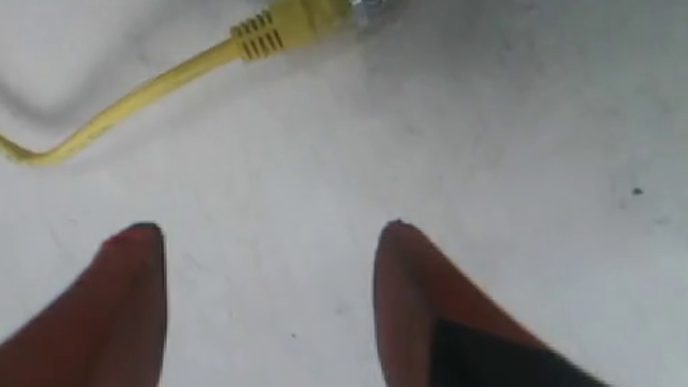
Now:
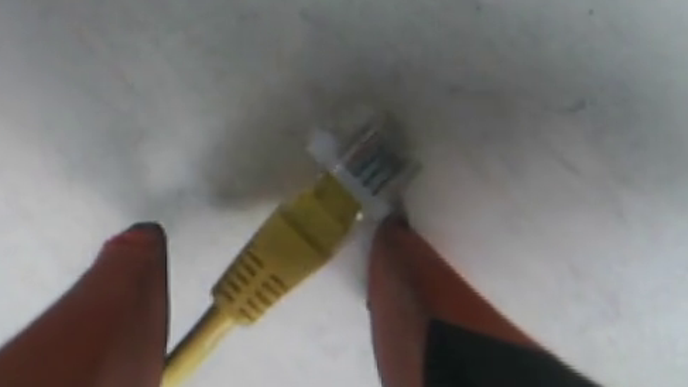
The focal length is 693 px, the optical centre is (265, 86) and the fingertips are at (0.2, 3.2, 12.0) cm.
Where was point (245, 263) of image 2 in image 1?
[260, 17]
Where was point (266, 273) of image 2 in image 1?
[271, 27]
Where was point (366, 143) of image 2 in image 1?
out of view
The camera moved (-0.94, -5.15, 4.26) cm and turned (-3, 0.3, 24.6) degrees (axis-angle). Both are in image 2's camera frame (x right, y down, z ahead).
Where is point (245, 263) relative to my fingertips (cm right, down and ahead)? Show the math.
In image 1: (260, 17)
Lens distortion: small
Corrected for the turn = (260, 17) rotated by (3, -0.3, -24.6) degrees = (220, -10)
Shift in y = -10 - 263 = -273 px
Pixels from centre = -10 - 86 = -96 px
Depth = (focal length · move down - pixels from centre · move ahead) / shift = (693 · (-5.15) - (-96) · 4.26) / (-273) = (-3568.95 - (-408.96)) / (-273) = -3159.99 / (-273) = 11.6 cm
Right of the camera = (x - centre x) · depth / focal length = (245 - 265) · 11.6 / 693 = -0.3 cm
Down from the camera = (y - centre y) · depth / focal length = (263 - 86) · 11.6 / 693 = 3.0 cm
From the fingertips = (right, down, depth) - fingertips = (-0.3, 3.0, 11.6) - (0.2, 3.2, 12.0) = (-0.5, -0.2, -0.4) cm
Would the fingertips close on that exact spot? yes
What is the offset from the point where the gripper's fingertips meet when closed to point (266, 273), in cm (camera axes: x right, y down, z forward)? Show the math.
In image 1: (271, 27)
Lens distortion: small
Corrected for the turn = (271, 27) rotated by (3, -0.3, -24.6) degrees = (235, -5)
Shift in y = -5 - 273 = -278 px
Pixels from centre = -5 - 86 = -91 px
Depth = (focal length · move down - pixels from centre · move ahead) / shift = (693 · (-5.15) - (-91) · 4.26) / (-278) = (-3568.95 - (-387.66)) / (-278) = -3181.29 / (-278) = 11.4 cm
Right of the camera = (x - centre x) · depth / focal length = (266 - 265) · 11.4 / 693 = 0.0 cm
Down from the camera = (y - centre y) · depth / focal length = (273 - 86) · 11.4 / 693 = 3.1 cm
From the fingertips = (right, down, depth) - fingertips = (0.0, 3.1, 11.4) - (0.2, 3.2, 12.0) = (-0.2, -0.1, -0.6) cm
Would the fingertips close on that exact spot? yes
